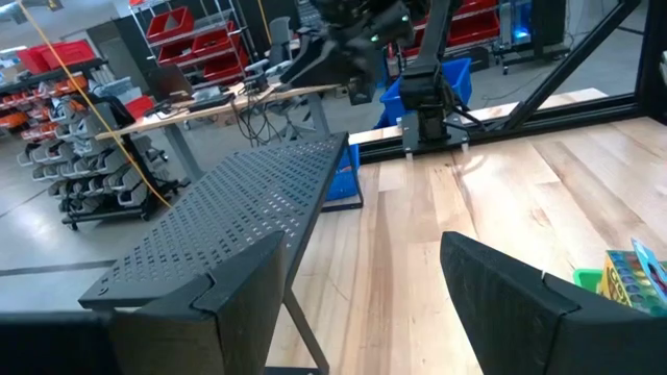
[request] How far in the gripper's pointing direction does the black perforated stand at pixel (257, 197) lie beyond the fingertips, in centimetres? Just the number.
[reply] 27.9
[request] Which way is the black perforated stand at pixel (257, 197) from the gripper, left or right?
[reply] left
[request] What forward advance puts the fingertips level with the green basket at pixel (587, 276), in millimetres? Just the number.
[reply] 152
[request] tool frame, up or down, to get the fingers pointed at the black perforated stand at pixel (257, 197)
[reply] down
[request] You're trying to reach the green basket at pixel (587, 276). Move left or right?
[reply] right
